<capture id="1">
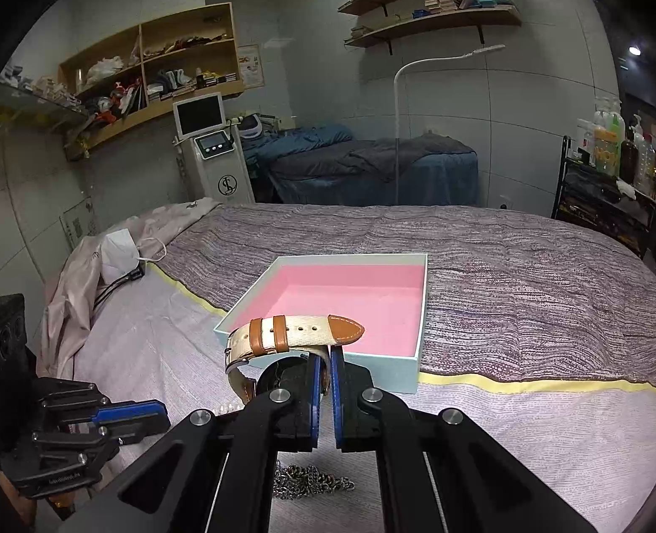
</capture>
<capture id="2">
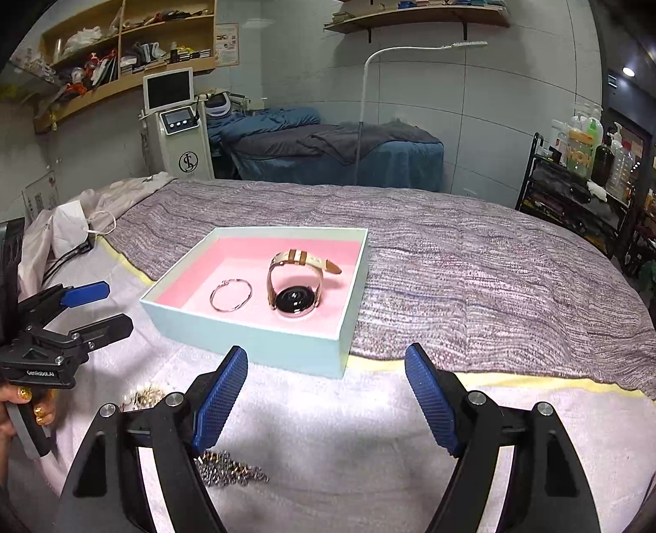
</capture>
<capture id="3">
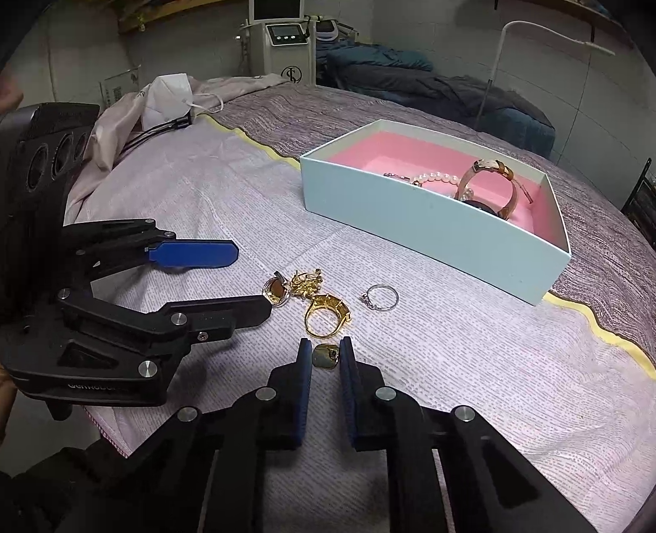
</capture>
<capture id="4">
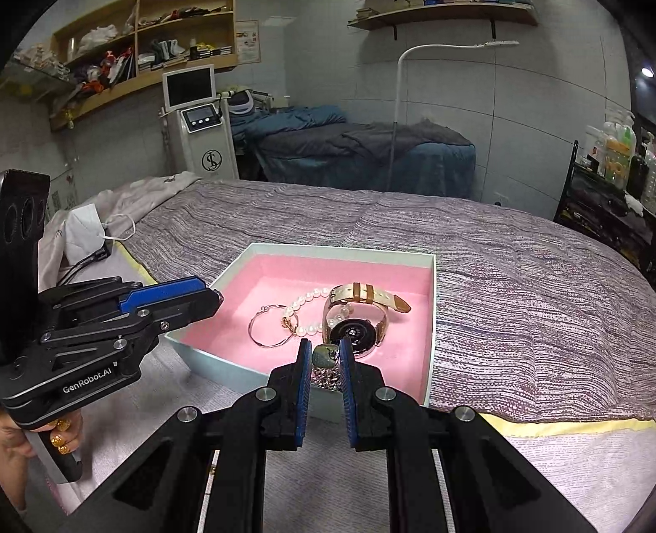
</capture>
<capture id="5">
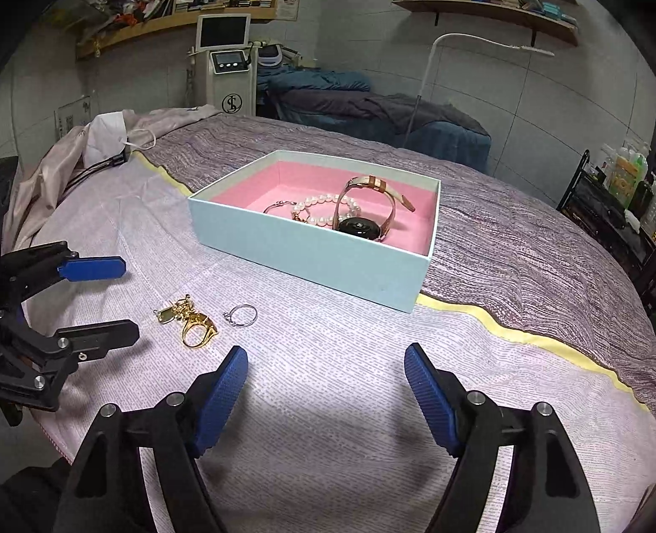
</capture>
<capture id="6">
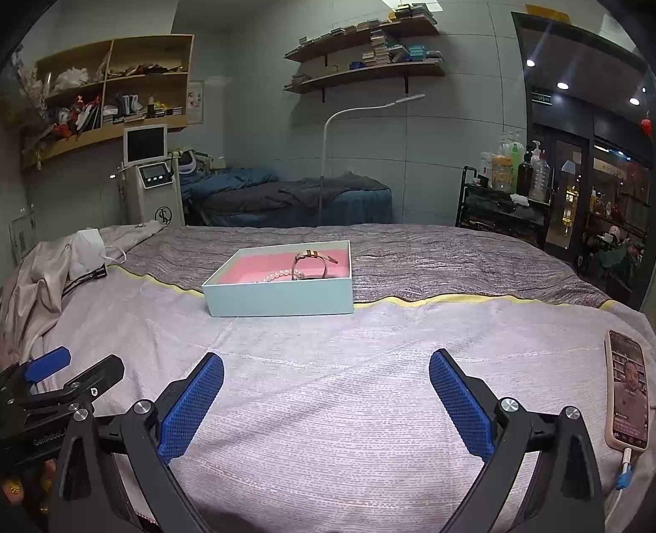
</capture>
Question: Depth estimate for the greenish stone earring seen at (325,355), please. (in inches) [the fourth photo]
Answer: 4.7 inches

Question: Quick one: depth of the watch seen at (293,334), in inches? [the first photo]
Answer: 4.2 inches

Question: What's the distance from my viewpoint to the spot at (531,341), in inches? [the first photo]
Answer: 7.2 inches

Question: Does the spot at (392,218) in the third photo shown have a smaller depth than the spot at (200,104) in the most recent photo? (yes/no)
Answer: Yes

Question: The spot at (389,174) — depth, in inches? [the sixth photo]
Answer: 61.5 inches

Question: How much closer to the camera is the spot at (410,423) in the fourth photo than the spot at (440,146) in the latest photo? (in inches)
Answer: 48.0 inches

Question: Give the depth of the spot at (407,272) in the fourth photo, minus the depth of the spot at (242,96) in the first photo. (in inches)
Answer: -79.4 inches

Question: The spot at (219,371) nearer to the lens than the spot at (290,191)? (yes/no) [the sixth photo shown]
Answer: Yes

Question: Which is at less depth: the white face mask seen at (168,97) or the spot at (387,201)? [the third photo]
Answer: The spot at (387,201)

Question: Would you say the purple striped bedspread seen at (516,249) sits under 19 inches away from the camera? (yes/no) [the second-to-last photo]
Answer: Yes

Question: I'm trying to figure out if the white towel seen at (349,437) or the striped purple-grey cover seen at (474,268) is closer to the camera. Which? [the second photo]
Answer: The white towel

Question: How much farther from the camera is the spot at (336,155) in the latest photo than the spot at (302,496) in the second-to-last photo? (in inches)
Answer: 66.9 inches

